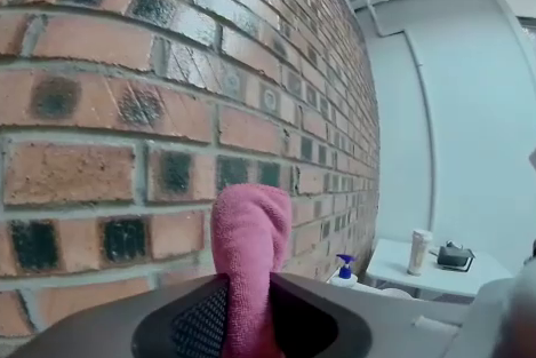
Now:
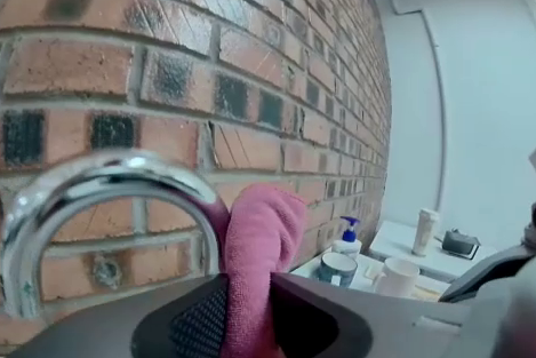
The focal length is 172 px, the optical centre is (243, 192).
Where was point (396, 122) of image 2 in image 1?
[384, 143]
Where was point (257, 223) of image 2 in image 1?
moved
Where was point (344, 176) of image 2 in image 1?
[338, 213]
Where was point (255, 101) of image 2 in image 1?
[254, 175]
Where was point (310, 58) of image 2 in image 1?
[303, 114]
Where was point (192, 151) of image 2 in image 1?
[199, 237]
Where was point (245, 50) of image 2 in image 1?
[243, 127]
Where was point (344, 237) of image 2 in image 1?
[340, 274]
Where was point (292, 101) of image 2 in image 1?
[287, 163]
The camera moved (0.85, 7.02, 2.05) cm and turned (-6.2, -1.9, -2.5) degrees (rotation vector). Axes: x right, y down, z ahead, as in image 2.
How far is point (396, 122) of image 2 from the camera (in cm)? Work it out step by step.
In image 1: (384, 143)
Lens distortion: too large to triangulate
Depth ≈ 92.4 cm
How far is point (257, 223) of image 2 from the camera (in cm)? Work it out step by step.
In image 1: it moved, so can't triangulate
Depth ≈ 10.3 cm
